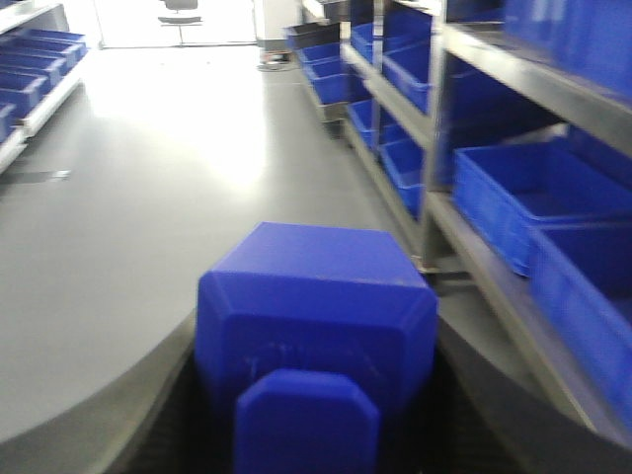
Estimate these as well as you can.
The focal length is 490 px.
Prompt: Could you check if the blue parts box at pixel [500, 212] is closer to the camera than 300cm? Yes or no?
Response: yes

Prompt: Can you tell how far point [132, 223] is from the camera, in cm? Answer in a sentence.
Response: In camera coordinates, point [132, 223] has a depth of 215.8cm.

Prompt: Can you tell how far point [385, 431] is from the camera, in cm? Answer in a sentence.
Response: Seen from the camera, point [385, 431] lies at a depth of 9.1cm.

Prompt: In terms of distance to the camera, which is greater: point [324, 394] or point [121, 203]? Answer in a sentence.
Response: Ranking point [324, 394] and point [121, 203] by depth, the farther comes out as point [121, 203].

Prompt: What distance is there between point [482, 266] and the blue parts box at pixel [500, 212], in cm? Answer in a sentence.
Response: Point [482, 266] and the blue parts box at pixel [500, 212] are 13.4cm apart.

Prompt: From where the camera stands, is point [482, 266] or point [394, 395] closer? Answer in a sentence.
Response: Comparing point [482, 266] and point [394, 395], the smaller distance from the camera belongs to point [394, 395].

